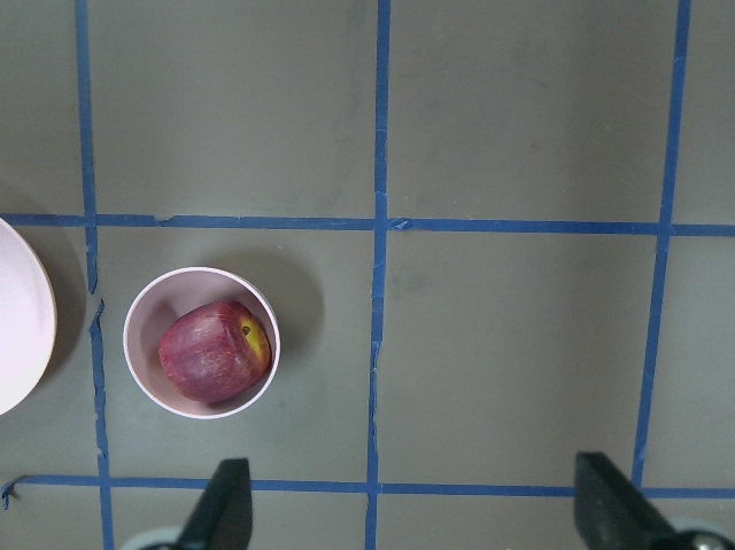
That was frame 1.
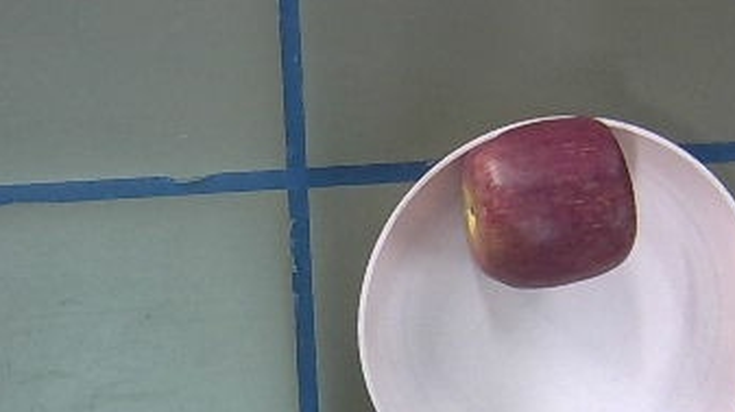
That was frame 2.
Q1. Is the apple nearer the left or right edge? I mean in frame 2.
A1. right

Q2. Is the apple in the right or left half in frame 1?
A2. left

